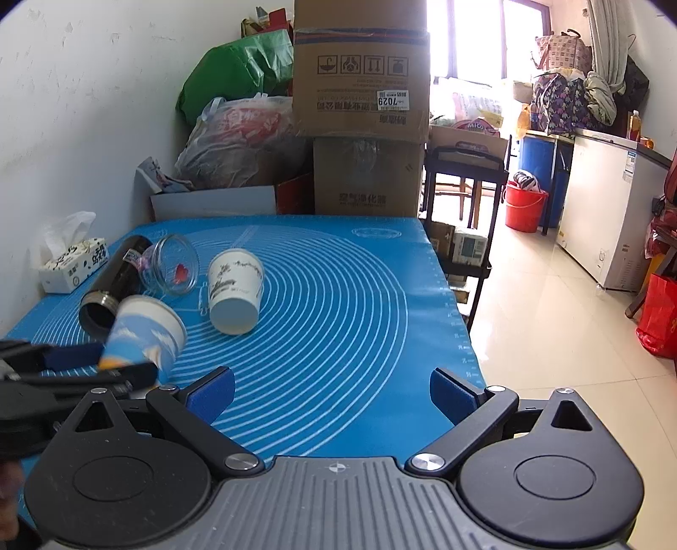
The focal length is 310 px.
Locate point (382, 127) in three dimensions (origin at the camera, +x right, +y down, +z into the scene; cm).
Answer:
(8.3, -32.3, 53.6)

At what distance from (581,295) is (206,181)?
1.716m

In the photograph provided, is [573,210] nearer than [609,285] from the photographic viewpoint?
No

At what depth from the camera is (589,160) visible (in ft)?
4.446

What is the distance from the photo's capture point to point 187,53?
71.4 centimetres

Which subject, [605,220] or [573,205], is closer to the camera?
[605,220]

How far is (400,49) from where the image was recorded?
440 millimetres

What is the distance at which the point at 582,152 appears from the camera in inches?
55.80

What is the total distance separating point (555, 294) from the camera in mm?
1300

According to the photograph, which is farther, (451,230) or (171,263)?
(451,230)

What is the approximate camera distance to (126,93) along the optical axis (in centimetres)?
52.9

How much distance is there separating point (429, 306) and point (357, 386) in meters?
0.157

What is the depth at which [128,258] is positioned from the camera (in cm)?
37.0

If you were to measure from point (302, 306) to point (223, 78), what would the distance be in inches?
28.48

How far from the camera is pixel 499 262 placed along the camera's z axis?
157.6 centimetres

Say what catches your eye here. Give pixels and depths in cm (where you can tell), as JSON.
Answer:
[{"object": "black flask", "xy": [112, 284], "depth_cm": 31.3}, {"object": "clear glass jar", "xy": [171, 264]}, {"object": "white printed paper cup", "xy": [235, 289], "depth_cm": 30.8}, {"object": "tissue box", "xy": [74, 262], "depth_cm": 40.8}]

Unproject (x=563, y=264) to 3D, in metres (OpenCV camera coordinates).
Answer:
(1.379, -0.200, 1.577)

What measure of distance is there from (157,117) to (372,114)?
623 millimetres
